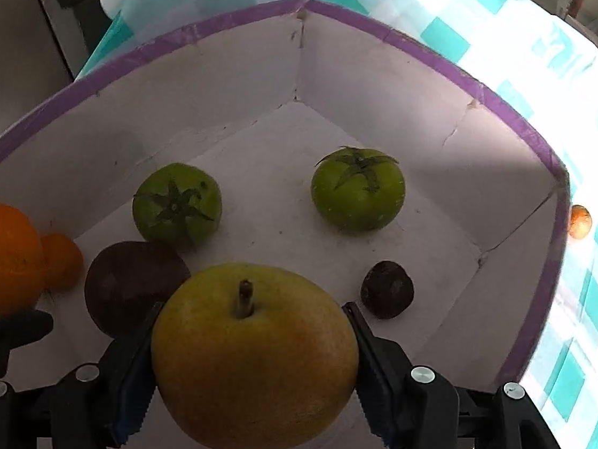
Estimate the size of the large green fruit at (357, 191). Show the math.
Physical size ≈ 5.5 cm
Opposite edges: (357, 148), (357, 232)
Apparent size = 232 - 148 = 84 px
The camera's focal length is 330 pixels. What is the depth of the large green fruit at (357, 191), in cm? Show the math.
Distance = focal length * physical size / apparent size = 330 * 5.5 / 84 = 21.6 cm
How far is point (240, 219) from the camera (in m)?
0.25
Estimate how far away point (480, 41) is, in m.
0.28
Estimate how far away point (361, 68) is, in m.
0.23
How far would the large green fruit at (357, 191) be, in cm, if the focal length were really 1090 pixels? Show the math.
Distance = focal length * physical size / apparent size = 1090 * 5.5 / 84 = 71.4 cm
